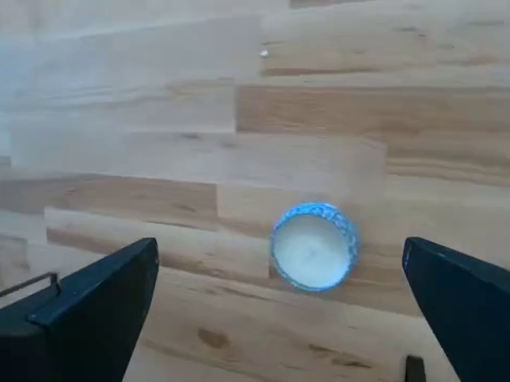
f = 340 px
Q1. How far do the fingertips need to slide left or right to match up with the small blue-and-white candle cup? Answer in a sentence.
A1. For the fingers to line up with the small blue-and-white candle cup, the hand should shift 3.2 cm right.

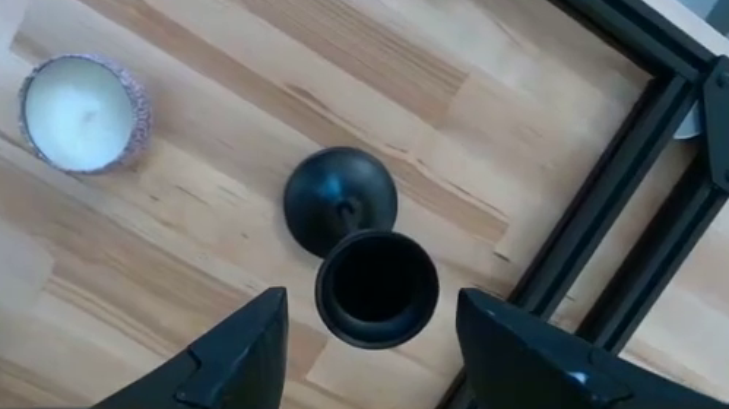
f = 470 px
Q2. How far do the fingertips need to slide left or right to match up with the candle stick holder located at (357, 259)? Answer in a sentence.
A2. For the fingers to line up with the candle stick holder located at (357, 259), the hand should shift 0.5 cm left.

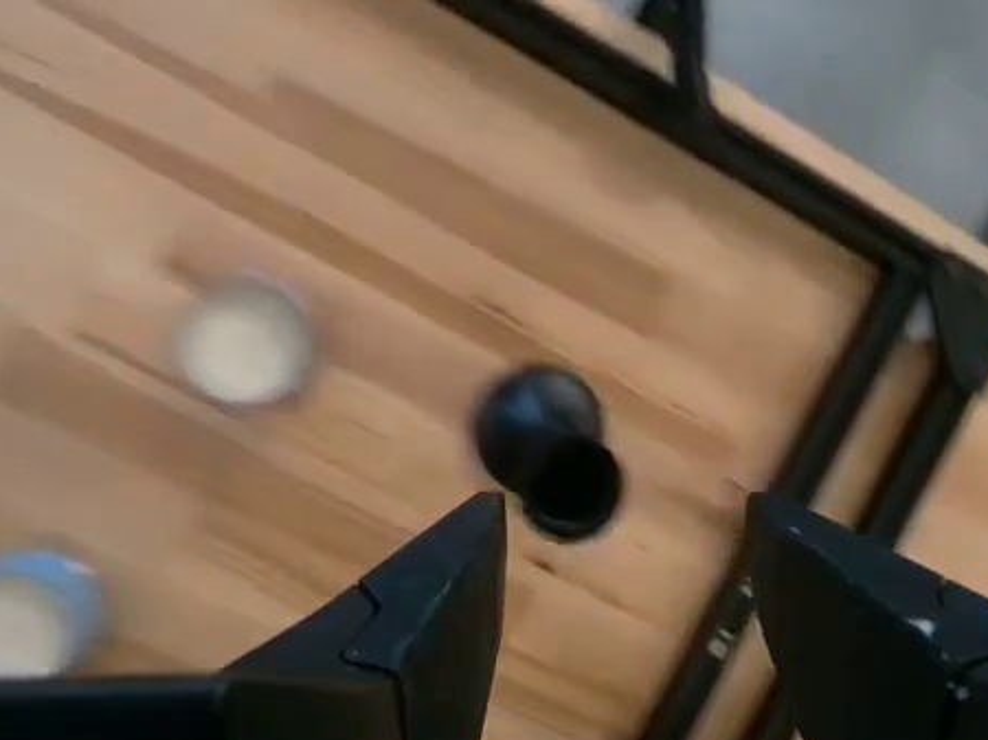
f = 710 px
Q3. How far do the fingertips need to slide left or right to match up with the black frame rail located at (820, 418)? Answer in a sentence.
A3. For the fingers to line up with the black frame rail located at (820, 418), the hand should shift 12.5 cm right.

